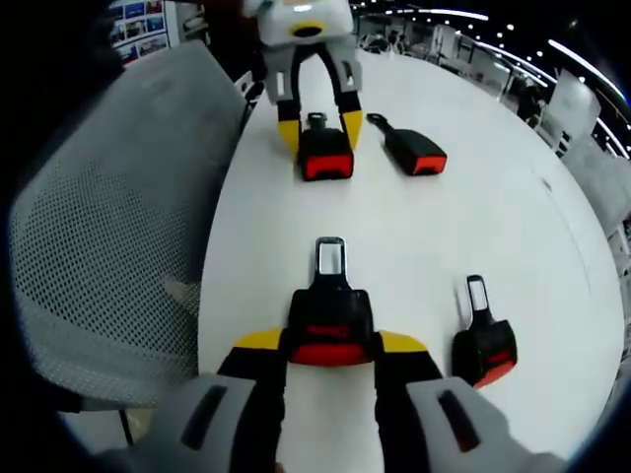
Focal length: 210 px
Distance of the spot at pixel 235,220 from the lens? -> Approx. 7.0 in
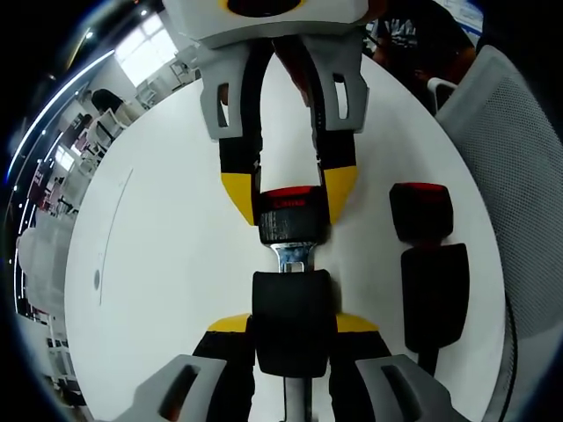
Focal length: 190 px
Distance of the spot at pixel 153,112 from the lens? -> Approx. 17.7 in
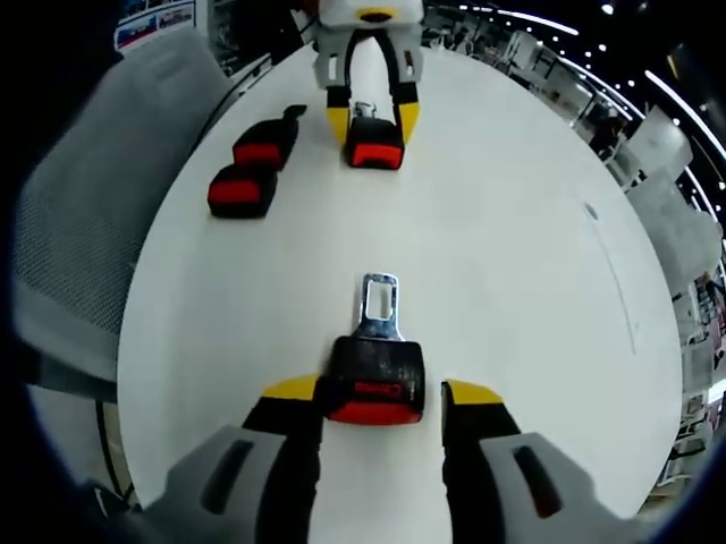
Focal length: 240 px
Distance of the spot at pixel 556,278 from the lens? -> Approx. 7.4 in
